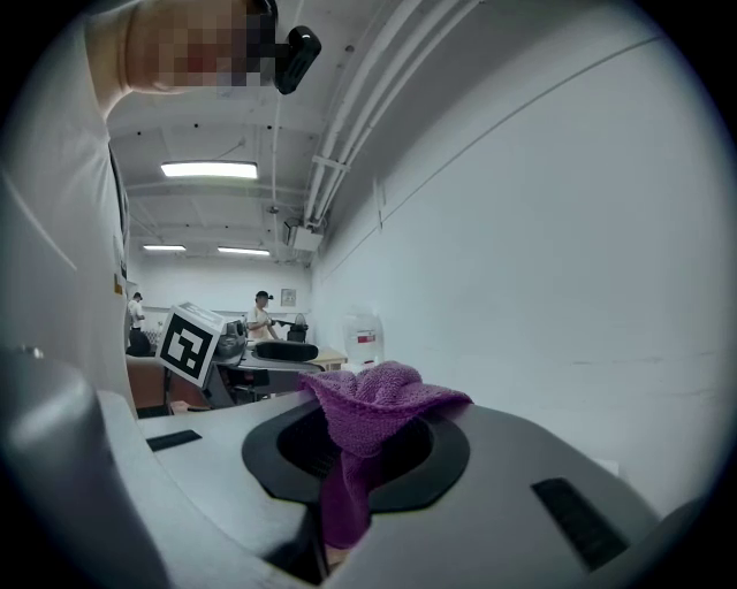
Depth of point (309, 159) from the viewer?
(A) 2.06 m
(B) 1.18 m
(A) 2.06 m
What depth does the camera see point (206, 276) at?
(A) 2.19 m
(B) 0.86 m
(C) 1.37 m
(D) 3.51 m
(D) 3.51 m
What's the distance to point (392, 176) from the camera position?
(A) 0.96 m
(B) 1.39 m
(B) 1.39 m
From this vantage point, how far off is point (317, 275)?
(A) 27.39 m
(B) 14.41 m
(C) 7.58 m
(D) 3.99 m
(D) 3.99 m
